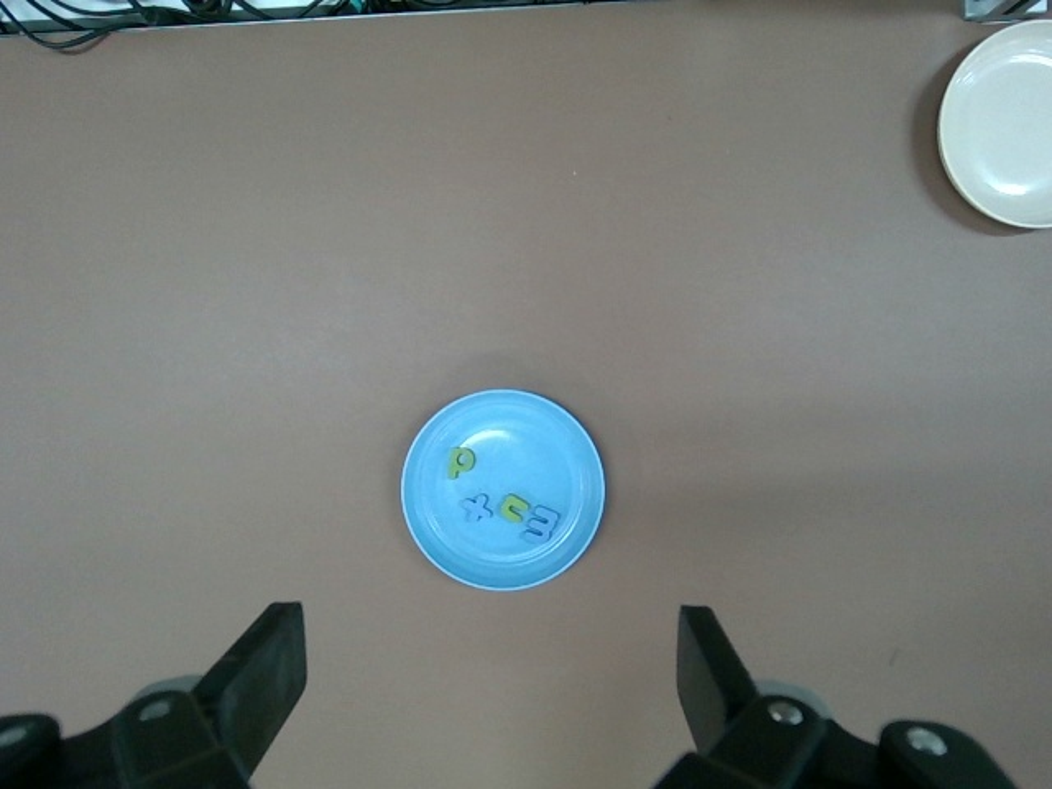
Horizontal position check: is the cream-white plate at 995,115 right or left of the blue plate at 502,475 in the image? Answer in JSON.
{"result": "right"}
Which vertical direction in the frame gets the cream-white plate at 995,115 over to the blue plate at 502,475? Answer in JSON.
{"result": "down"}
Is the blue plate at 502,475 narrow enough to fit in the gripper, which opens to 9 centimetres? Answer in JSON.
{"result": false}
